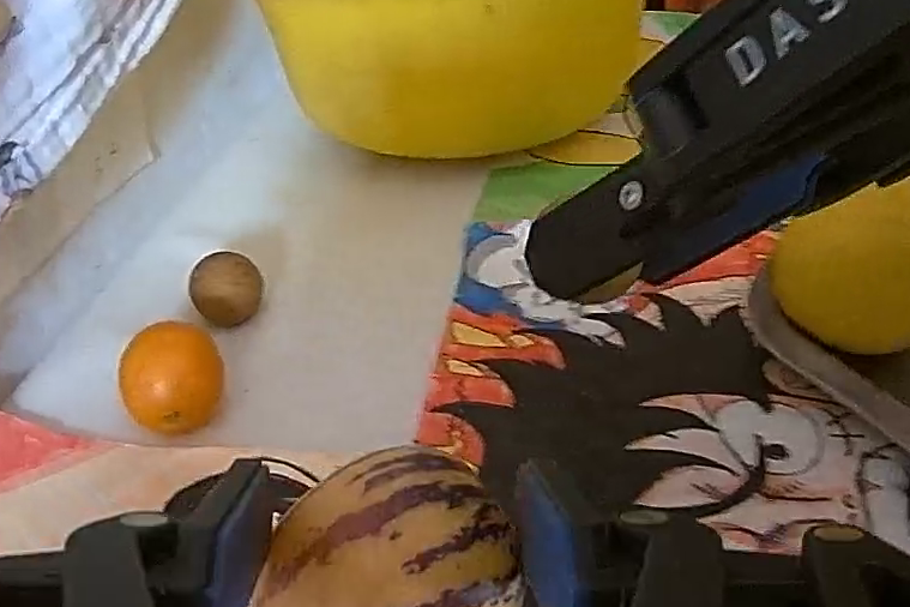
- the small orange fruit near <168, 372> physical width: 3.2 centimetres
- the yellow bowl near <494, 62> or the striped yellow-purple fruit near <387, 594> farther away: The yellow bowl
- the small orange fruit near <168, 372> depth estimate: 25.5 centimetres
